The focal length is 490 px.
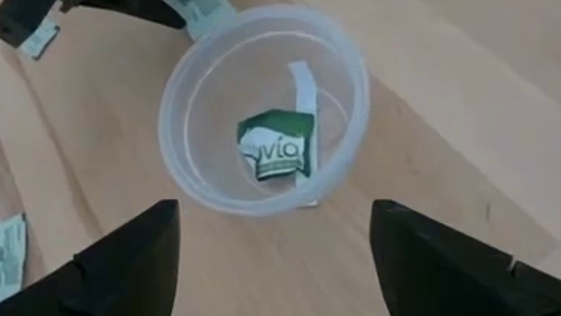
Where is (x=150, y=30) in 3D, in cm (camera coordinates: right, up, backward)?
(-9.5, 9.3, -34.1)

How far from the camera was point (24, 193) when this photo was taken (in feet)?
1.100

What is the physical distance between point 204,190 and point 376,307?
97 millimetres

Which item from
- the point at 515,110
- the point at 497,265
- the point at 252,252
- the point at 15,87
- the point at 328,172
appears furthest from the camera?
the point at 15,87

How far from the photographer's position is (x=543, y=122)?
23.5 centimetres

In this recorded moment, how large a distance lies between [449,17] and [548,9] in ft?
0.148

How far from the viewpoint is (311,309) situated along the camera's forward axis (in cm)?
24.5

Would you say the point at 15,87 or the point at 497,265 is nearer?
the point at 497,265

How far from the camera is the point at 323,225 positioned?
25.6 centimetres

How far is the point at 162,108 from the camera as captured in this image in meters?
0.245

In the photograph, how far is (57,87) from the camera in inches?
14.06

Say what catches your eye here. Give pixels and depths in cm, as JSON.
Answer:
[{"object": "packet", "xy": [273, 146], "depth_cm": 27.0}]

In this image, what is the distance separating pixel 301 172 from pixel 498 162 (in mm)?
95

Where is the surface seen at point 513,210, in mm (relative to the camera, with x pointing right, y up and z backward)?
(103, -23, -228)

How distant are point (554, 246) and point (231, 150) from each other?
16.6cm

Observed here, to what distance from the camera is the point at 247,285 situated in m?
0.260

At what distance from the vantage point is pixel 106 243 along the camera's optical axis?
0.079m

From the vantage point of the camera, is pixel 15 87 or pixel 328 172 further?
pixel 15 87
